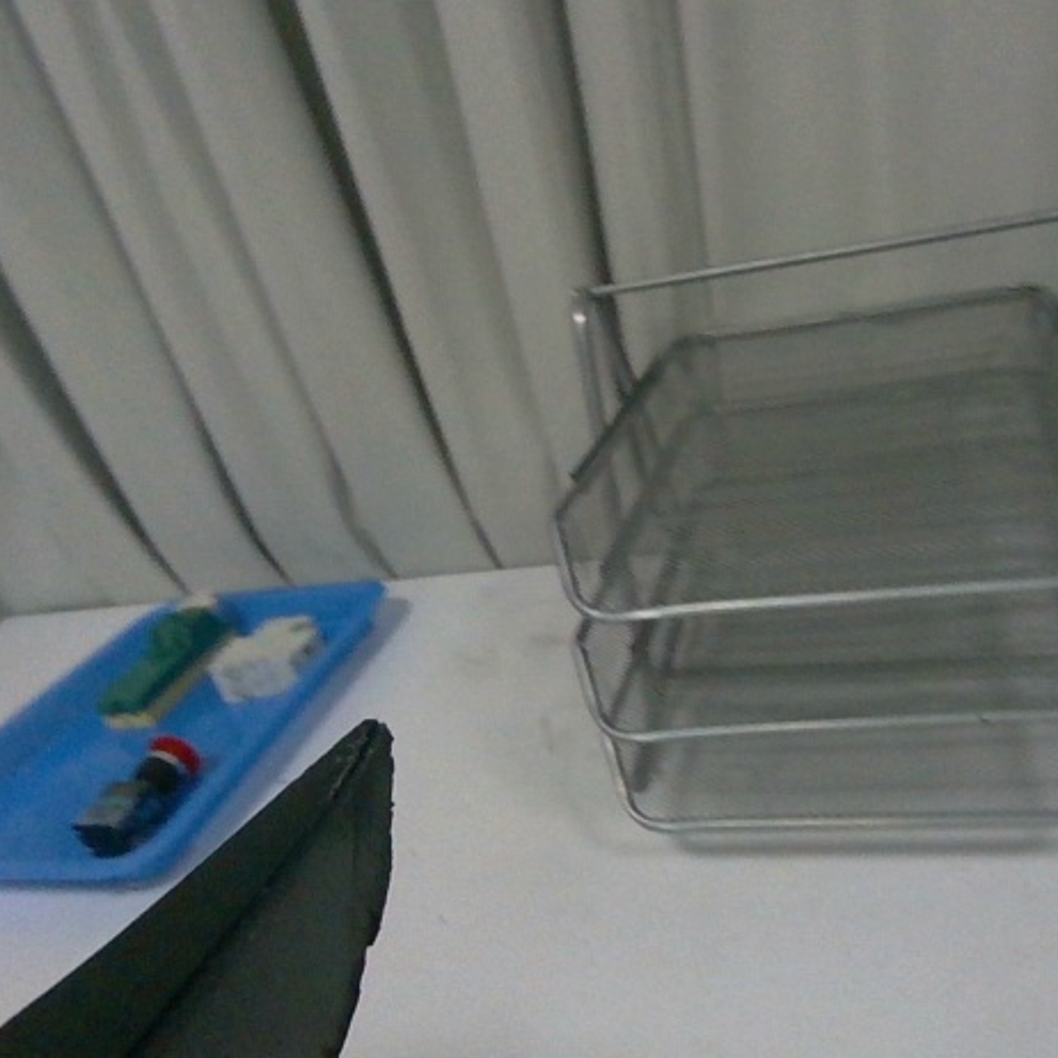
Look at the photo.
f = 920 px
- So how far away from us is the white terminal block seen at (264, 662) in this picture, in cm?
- 71.1 cm
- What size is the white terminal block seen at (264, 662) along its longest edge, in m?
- 0.088 m
